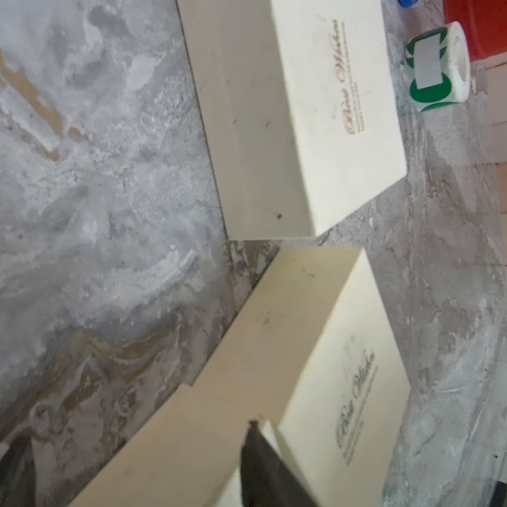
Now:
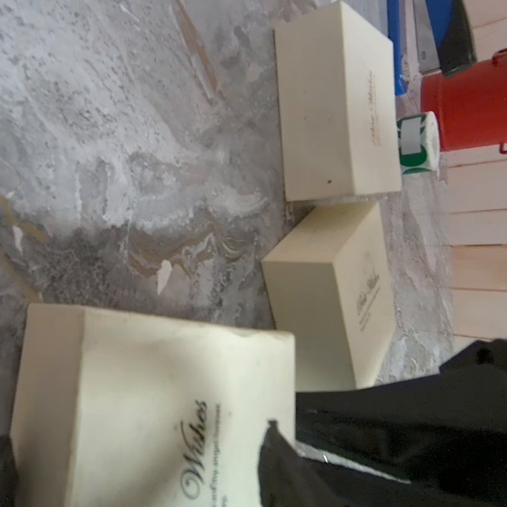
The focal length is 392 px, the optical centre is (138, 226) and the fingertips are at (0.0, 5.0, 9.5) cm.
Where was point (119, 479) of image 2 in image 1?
out of view
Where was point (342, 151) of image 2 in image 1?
[290, 171]
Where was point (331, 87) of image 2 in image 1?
[263, 75]
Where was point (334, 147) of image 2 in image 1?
[279, 166]
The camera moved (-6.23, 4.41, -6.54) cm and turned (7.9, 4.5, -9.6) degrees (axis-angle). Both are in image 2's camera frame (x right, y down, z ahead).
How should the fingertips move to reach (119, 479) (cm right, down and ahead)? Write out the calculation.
In image 1: out of view, so can't triangulate
Estimated depth ~ 8.8 cm
Right of the camera ~ -0.4 cm
Down from the camera ~ 5.3 cm
From the fingertips = (right, down, depth) - fingertips = (-0.4, 5.3, 8.8) - (0.0, 5.0, 9.5) = (-0.4, 0.3, -0.7) cm
If I closed now, would that point be between the fingertips? yes
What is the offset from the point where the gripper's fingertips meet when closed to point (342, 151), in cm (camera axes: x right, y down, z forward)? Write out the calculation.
In image 1: (290, 171)
Lens distortion: small
Without the rotation = (290, 171) rotated by (-7.9, -4.5, 9.6) degrees = (257, 249)
Shift in y = 249 - 151 = 98 px
Pixels from centre = 249 - 226 = 23 px
Depth = (focal length * move down - pixels from centre * move ahead) / shift = (392 * 4.41 - 23 * (-6.54)) / 98 = (1728.72 - (-150.42)) / 98 = 1879.14 / 98 = 19.2 cm
Right of the camera ~ 10.0 cm
Down from the camera ~ -3.4 cm
From the fingertips = (right, down, depth) - fingertips = (10.0, -3.4, 19.2) - (0.0, 5.0, 9.5) = (10.0, -8.4, 9.7) cm
If I closed now, would that point be between the fingertips? no
